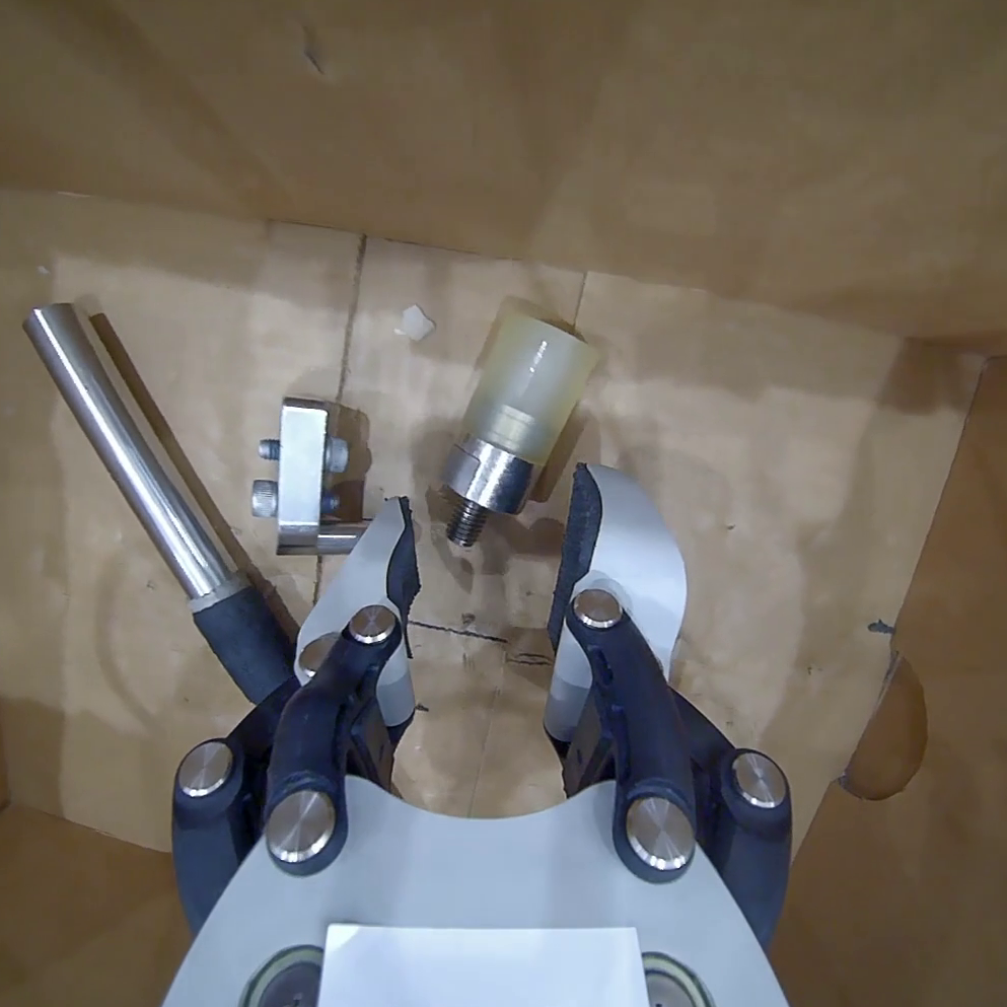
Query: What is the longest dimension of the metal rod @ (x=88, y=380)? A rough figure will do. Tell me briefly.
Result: About 86mm, I think.
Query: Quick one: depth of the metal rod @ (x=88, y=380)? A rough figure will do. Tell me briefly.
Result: 127mm, roughly.
